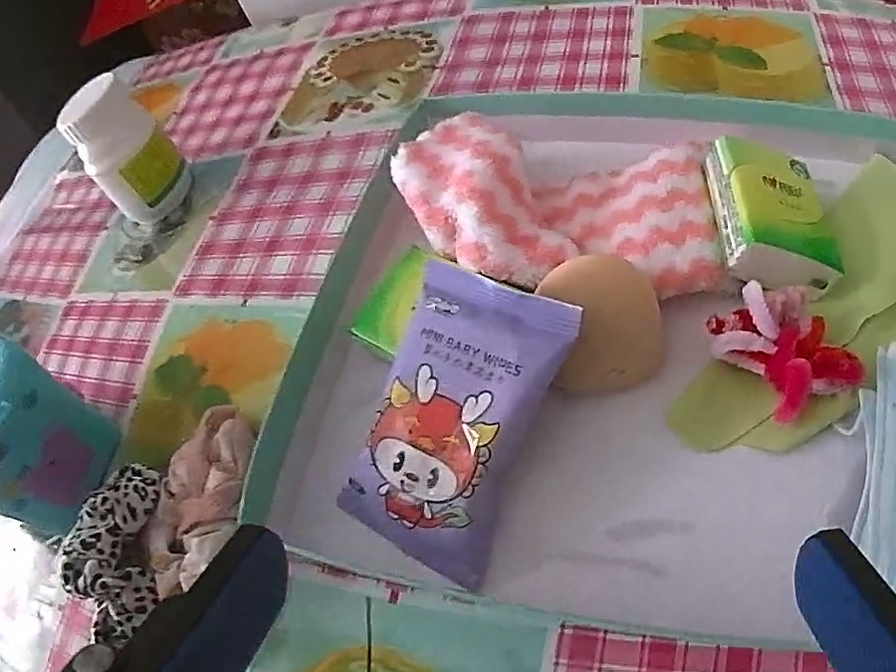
Query: Starting your eye at the purple wipes pack in the image and moving it to the tan sponge, does your gaze move left or right?
Result: right
Query: If this image were mirrored left-to-right, would the purple wipes pack then be to the right or left of the tan sponge?
Result: right
Query: Would the tray at x=287, y=406 sit on the right once the photo is rotated through 180 degrees?
Result: yes
